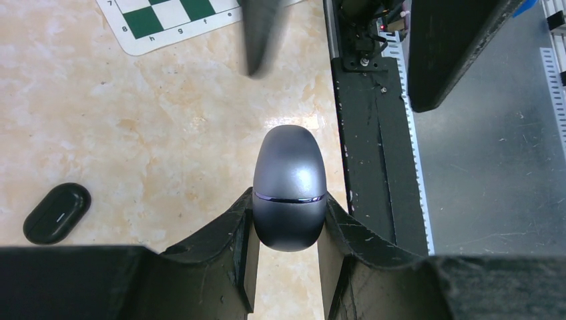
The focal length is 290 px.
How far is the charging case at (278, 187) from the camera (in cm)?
10.2
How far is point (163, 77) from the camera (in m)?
0.363
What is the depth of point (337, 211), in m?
0.117
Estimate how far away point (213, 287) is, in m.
0.061
